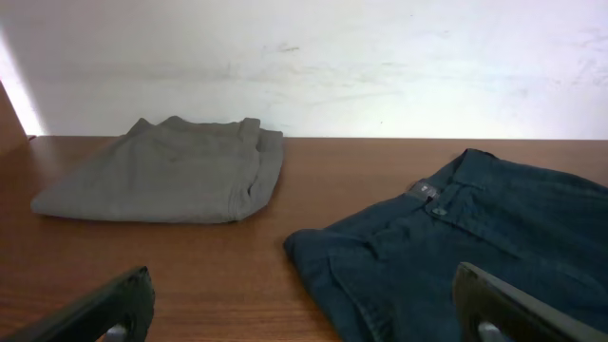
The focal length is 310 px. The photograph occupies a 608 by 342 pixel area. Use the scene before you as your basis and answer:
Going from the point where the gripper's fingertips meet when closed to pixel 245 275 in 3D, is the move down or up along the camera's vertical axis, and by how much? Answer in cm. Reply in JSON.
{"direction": "down", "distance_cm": 7.3}

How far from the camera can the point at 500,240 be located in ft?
1.162

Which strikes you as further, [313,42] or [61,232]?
[313,42]

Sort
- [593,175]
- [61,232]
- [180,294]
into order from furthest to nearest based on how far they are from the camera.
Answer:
[593,175] → [61,232] → [180,294]

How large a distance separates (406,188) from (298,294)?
0.245 m

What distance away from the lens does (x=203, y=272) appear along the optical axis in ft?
1.049

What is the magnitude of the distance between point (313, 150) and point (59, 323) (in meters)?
0.521

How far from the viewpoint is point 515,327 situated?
0.223ft

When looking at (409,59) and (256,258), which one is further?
(409,59)

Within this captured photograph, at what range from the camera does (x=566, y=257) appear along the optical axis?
1.085ft

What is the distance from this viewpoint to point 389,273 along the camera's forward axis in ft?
1.023

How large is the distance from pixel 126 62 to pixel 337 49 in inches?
15.18

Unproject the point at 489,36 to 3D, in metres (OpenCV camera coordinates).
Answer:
(0.326, -0.239, 0.539)

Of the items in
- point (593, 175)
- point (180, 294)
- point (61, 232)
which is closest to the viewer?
point (180, 294)

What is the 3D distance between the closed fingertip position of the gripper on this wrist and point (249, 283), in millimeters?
233

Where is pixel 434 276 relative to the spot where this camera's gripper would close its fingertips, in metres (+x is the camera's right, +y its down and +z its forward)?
(0.131, 0.072, 0.214)

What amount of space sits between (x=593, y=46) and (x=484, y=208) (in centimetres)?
41.5

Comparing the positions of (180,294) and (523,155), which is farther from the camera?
(523,155)

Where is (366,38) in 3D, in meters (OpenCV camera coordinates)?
(0.107, -0.235, 0.541)

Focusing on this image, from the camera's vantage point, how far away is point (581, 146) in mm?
603

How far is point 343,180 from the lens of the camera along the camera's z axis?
0.479 metres

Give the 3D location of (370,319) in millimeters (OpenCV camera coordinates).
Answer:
(56, 127, 263)

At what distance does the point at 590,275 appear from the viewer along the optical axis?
1.019ft

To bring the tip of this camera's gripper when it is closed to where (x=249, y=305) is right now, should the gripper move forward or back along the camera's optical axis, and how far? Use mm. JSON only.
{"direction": "forward", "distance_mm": 191}

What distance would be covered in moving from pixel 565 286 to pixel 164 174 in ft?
1.629

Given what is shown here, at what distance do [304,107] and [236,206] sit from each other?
28.4 cm

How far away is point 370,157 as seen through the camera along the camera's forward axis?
552mm
